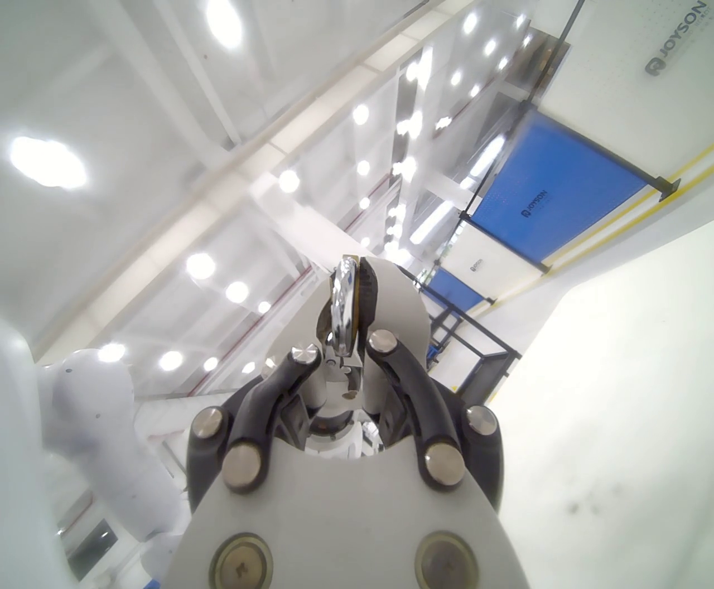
the point at 77,145 to the point at 355,95 dist (m):
2.6
camera proximity the point at 129,83 vs the point at 355,95:
point at 129,83
camera proximity the point at 622,387 vs the point at 192,57:
point at 622,387
the point at 598,147 z-depth (m):
1.7
measured depth of the point at 530,400 (m):
0.4
the point at 77,145 depth (from camera) (m):
1.9
the point at 192,57–the point at 129,83 distance (m):
0.6
